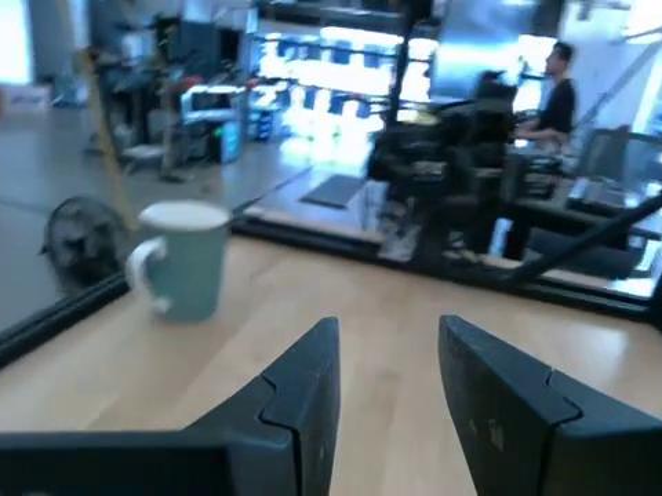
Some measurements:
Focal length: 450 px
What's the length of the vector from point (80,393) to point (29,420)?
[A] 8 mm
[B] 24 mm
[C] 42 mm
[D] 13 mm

[C]

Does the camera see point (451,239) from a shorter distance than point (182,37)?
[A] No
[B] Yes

[B]

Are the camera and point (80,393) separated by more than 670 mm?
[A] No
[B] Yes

[A]

